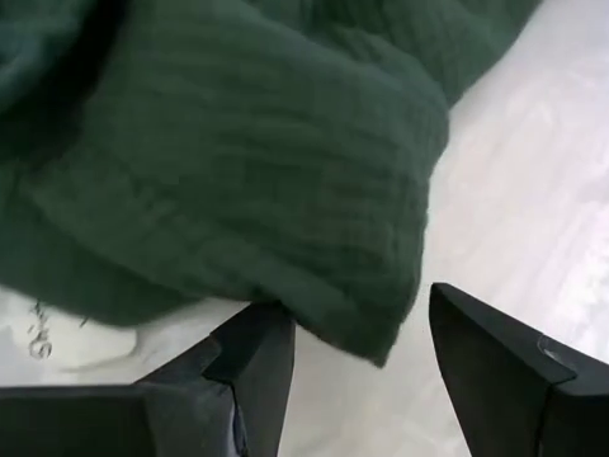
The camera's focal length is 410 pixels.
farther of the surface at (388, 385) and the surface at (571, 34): the surface at (571, 34)
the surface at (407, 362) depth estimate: 6 in
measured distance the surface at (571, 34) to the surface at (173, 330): 9 in
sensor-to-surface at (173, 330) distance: 6 in
